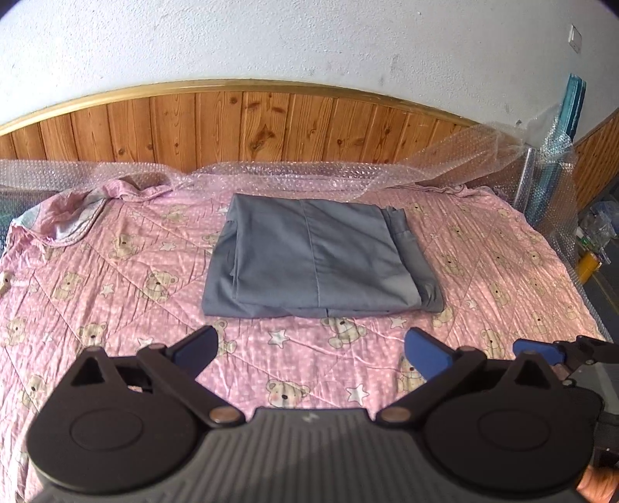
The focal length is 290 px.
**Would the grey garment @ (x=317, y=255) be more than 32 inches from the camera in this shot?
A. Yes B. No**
B

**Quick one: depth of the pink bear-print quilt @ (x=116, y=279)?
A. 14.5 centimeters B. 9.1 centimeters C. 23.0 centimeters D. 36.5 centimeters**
D

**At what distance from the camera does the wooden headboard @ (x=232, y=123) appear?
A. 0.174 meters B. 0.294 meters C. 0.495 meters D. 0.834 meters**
C

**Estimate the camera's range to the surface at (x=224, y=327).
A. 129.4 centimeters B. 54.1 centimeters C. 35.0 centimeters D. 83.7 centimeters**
C

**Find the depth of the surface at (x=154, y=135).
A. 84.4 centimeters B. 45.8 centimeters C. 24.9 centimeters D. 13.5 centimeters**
B

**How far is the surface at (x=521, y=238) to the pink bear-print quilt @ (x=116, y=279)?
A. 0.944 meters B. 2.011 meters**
A

